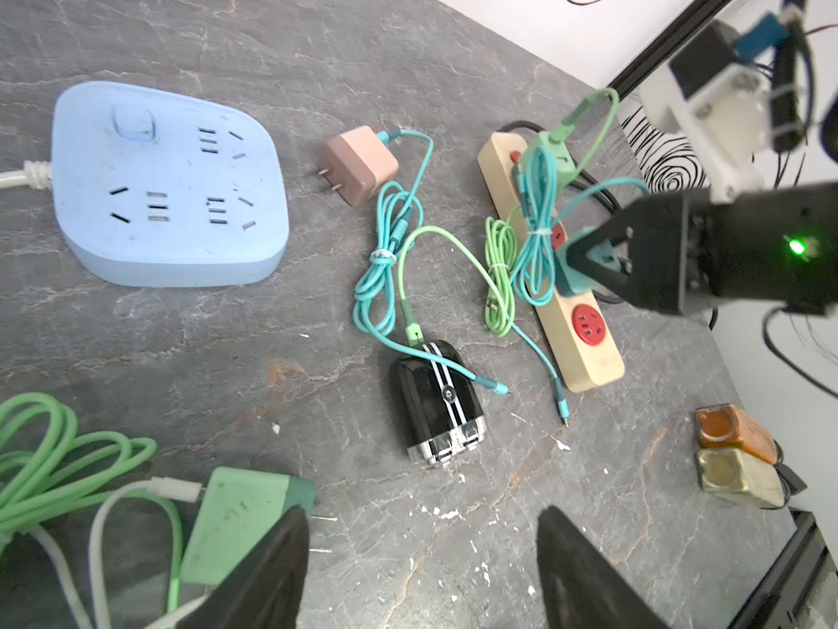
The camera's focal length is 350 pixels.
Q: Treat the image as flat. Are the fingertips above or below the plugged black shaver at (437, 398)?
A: In the image, the fingertips are below the plugged black shaver at (437, 398).
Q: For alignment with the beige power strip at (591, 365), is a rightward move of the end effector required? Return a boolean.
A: true
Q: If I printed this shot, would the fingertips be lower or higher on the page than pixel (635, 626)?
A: In the shot, the fingertips appear higher than pixel (635, 626).
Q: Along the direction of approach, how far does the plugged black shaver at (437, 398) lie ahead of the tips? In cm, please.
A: The plugged black shaver at (437, 398): 10.7cm.
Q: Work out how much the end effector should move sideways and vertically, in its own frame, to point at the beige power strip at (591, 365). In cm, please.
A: To line the gripper up with the beige power strip at (591, 365) in its own frame, it should move 14.2cm to the right and 8.2cm down.
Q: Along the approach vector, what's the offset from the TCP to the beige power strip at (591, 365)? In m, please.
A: Around 0.189m to go.
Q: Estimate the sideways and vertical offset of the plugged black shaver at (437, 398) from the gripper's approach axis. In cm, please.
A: The gripper should go 0.7cm to the right and 4.9cm down.
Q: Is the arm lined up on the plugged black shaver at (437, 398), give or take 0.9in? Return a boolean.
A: false
